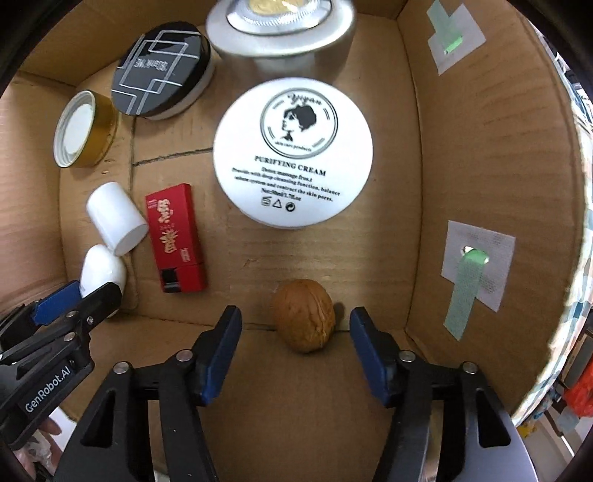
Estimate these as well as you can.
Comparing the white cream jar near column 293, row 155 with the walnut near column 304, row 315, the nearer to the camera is the white cream jar.
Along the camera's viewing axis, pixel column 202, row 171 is 12.9 cm out.
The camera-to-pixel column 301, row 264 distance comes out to 13.6 cm.
